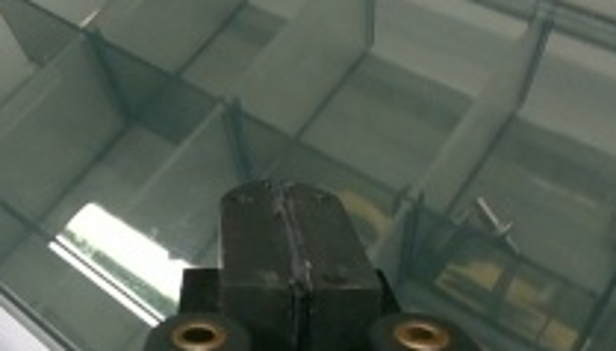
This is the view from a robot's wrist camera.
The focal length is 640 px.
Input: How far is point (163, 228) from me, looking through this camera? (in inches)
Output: About 5.9 in from the camera.
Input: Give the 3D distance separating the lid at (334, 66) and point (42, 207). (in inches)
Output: Estimated: 3.8 in.
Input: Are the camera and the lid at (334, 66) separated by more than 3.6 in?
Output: Yes.
